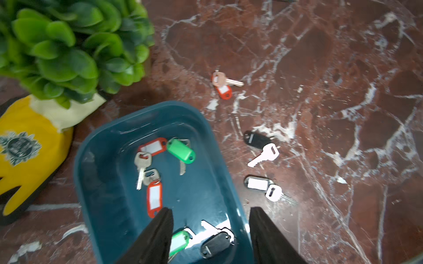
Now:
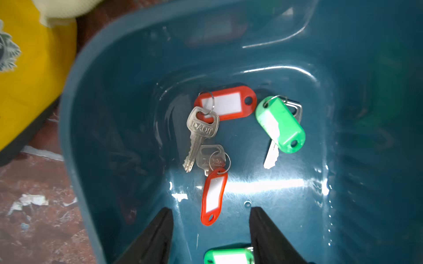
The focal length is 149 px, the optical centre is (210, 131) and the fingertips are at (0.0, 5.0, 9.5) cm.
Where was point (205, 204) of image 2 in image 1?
[149, 204]
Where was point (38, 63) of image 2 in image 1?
[52, 150]
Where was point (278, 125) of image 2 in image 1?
[179, 151]
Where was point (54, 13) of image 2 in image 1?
[64, 126]
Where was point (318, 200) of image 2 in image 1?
[213, 184]
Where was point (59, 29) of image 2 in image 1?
[65, 132]
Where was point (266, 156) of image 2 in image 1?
[179, 169]
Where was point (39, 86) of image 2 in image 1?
[51, 162]
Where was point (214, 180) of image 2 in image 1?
[153, 188]
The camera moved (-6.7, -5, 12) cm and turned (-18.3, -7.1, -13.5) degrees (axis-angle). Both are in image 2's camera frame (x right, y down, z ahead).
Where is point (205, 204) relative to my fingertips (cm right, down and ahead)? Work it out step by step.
Match in image 1: (149, 204)
Lens distortion: small
Without the rotation = (149, 204) rotated by (18.3, 7.1, 13.5) degrees = (165, 138)
Parallax in y = 138 − 204 = -66 px
Pixels from centre = 138 − 131 = 7 px
Depth = (focal length × move down − pixels from centre × move ahead) / parallax = (149 × (-5) − 7 × 12) / (-66) = (-745 − 84) / (-66) = -829 / (-66) = 12.6 cm
Right of the camera ≈ -0.4 cm
Down from the camera ≈ 5.8 cm
From the fingertips = (right, down, depth) − fingertips = (-0.4, 5.8, 12.6) − (0.0, 5.0, 9.5) = (-0.4, 0.8, 3.1) cm
Between the fingers? no
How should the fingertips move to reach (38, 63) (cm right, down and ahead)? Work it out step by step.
Match in image 1: (52, 150)
Lens distortion: small
Without the rotation = (52, 150) rotated by (18.3, 7.1, 13.5) degrees = (86, 70)
Parallax in x = 86 − 38 = 48 px
Pixels from centre = 86 − 210 = -124 px
Depth = (focal length × move right − pixels from centre × move ahead) / parallax = (149 × (-6.7) − (-124) × 12) / 48 = (-998.3 − (-1488)) / 48 = 489.7 / 48 = 10.2 cm
Right of the camera ≈ -11.9 cm
Down from the camera ≈ -4.4 cm
From the fingertips = (right, down, depth) − fingertips = (-11.9, -4.4, 10.2) − (0.0, 5.0, 9.5) = (-11.9, -9.4, 0.7) cm
Between the fingers? no
